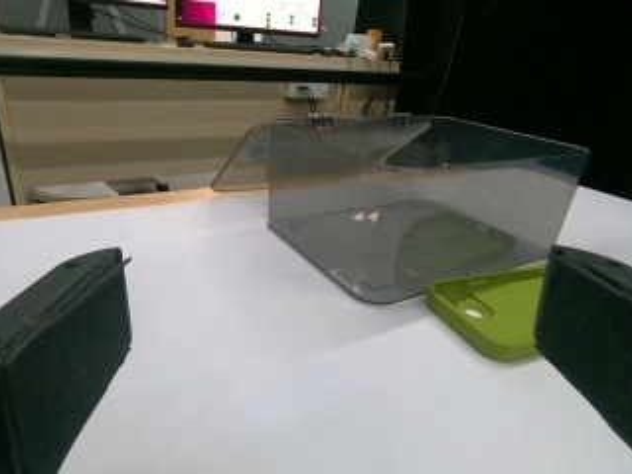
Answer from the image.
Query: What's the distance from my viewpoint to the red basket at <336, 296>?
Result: no red basket in view
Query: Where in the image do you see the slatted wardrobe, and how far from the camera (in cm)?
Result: not in this picture
Query: At which pixel can you see the box, and how far away, in cm?
Result: <419, 198>, 27 cm
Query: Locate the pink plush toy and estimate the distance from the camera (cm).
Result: not found
